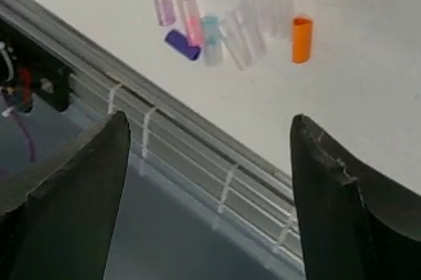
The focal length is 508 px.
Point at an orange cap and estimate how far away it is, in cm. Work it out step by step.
Pixel: (301, 39)
Edges: (302, 15), (302, 62)
Apparent size = 62 - 15 = 47 px
Real size ≈ 3.2 cm
Depth = focal length · real size / apparent size = 508 · 3.2 / 47 = 34.6 cm
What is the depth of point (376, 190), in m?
0.091
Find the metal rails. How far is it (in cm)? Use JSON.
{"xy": [138, 119], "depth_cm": 51.8}
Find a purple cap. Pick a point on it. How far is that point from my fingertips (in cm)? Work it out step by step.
Where the fingertips would meet: at (208, 124), depth ≈ 14.9 cm
Purple cap: at (182, 46), depth ≈ 40.7 cm
Forward = object depth - fingertip depth = 40.7 - 14.9 = 25.8 cm
Right of the fingertips ≈ -3.2 cm
Down from the fingertips ≈ -3.5 cm
Straight-line distance = √(forward² + right² + down²) = √(25.8² + (-3.2)² + (-3.5)²) = 26.2 cm
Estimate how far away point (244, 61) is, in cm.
39.0
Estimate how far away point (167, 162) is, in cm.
52.3
